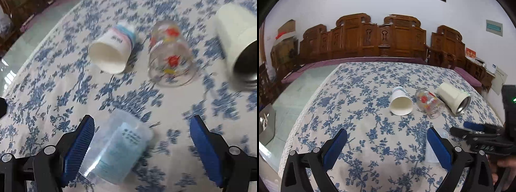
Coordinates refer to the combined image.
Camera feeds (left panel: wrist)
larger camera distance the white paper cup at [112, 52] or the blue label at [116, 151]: white paper cup
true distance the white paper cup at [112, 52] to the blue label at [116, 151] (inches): 6.3
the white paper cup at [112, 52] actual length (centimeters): 10.1
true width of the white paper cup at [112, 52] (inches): 2.5
